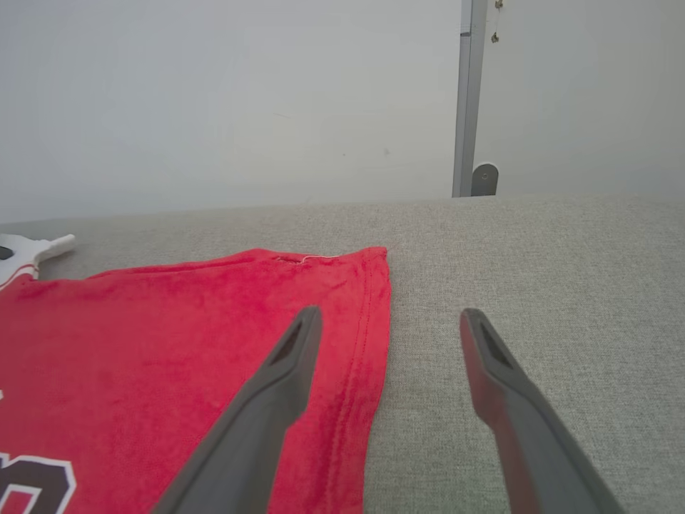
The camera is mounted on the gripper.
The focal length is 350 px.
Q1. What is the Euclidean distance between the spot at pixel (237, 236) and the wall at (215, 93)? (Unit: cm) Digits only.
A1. 29.1

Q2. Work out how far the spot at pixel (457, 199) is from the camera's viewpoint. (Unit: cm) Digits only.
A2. 32.3

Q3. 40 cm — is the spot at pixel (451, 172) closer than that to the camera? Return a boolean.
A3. false

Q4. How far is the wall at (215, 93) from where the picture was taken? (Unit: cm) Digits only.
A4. 50.6

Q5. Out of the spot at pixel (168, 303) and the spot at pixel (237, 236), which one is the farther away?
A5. spot at pixel (237, 236)

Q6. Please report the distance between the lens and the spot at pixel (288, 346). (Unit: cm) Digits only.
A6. 9.4

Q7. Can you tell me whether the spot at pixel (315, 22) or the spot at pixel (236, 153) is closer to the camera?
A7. spot at pixel (315, 22)

